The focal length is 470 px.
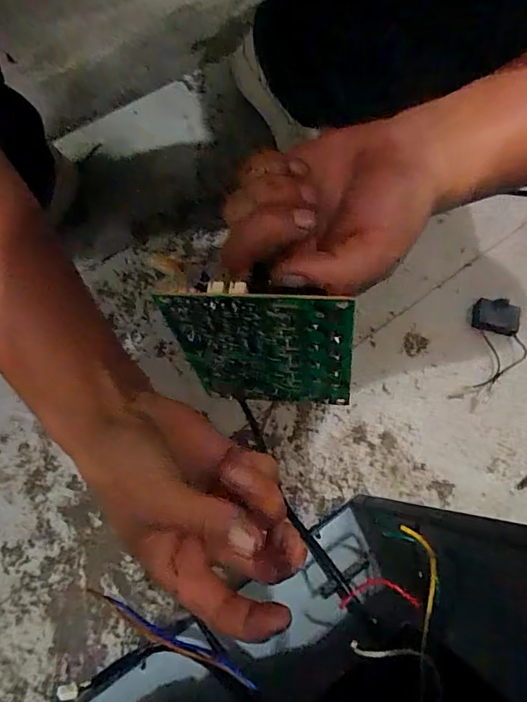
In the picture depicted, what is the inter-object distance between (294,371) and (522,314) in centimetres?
45.6

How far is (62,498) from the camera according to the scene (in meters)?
0.49

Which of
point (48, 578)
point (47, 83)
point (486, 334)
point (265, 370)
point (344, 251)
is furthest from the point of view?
point (47, 83)

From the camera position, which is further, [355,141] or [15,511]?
[15,511]

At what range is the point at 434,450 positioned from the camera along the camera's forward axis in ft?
1.69

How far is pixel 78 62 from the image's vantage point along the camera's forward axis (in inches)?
31.25

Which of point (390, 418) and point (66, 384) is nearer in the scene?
point (66, 384)

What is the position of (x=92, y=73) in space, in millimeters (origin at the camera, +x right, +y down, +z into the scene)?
(-292, -472, 806)

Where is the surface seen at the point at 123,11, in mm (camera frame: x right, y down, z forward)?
(-241, -586, 815)

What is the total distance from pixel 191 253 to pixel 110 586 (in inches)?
15.16

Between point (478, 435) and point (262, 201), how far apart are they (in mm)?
431

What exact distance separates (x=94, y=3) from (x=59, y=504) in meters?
0.81

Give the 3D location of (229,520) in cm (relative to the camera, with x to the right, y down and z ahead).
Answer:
(-1.5, 7.4, 20.6)

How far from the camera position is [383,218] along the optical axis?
7.94 inches

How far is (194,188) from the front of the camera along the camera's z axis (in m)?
0.64

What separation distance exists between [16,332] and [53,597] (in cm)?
33.9

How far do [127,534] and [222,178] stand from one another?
53.2cm

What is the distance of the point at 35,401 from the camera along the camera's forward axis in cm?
23.8

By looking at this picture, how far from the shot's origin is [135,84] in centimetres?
79.2

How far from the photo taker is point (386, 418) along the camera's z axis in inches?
20.71

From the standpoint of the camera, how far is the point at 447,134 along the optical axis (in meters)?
0.23

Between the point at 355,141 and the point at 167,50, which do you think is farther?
the point at 167,50

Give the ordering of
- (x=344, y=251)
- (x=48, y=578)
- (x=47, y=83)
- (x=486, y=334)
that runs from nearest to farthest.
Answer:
(x=344, y=251) < (x=48, y=578) < (x=486, y=334) < (x=47, y=83)
